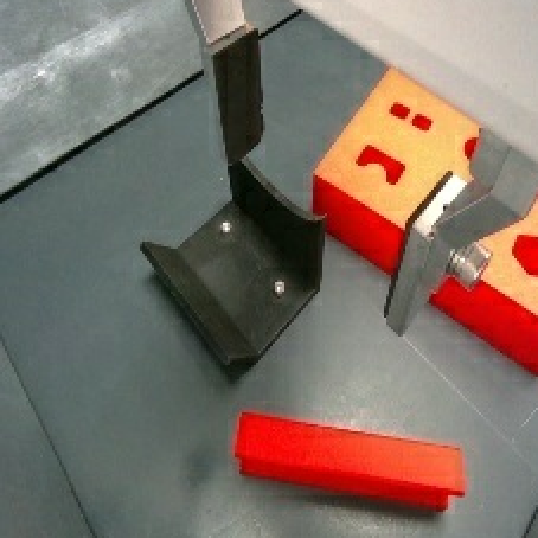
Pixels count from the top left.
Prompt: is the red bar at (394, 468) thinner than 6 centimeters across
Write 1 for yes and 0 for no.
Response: 1

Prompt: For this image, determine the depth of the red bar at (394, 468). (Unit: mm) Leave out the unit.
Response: 238

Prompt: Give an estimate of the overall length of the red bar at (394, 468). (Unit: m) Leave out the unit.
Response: 0.146

